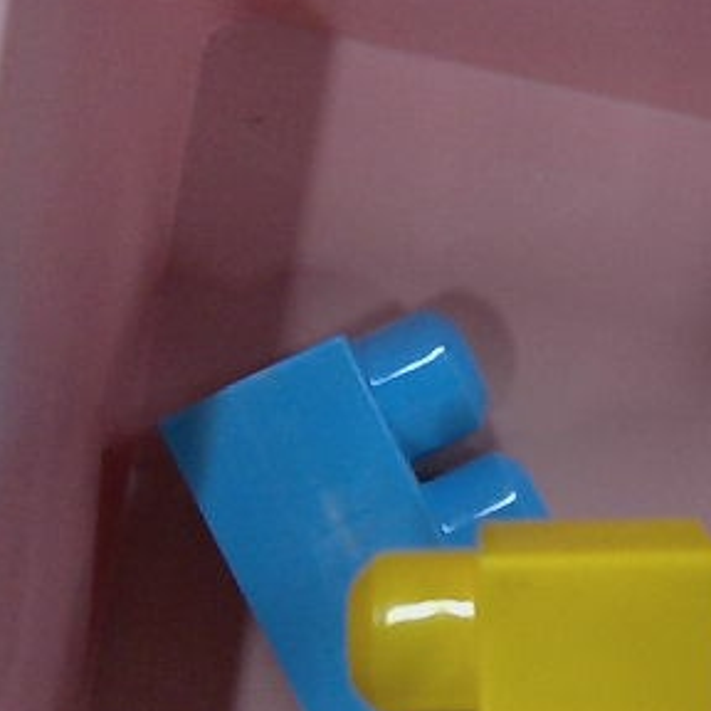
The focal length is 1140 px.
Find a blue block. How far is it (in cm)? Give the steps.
Pixel: (299, 457)
Opposite edges: (253, 608), (525, 473)
Size in pixels = sqrt((525 - 253)^2 + (608 - 473)^2) = 304 px
Real size ≈ 5.8 cm
Distance from the camera = focal length * real size / size in pixels = 1140 * 5.8 / 304 = 21.8 cm
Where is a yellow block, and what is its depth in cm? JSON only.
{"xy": [569, 633], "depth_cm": 15.5}
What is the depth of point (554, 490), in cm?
25.4
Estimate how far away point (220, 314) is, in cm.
24.1
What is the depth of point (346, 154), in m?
0.24
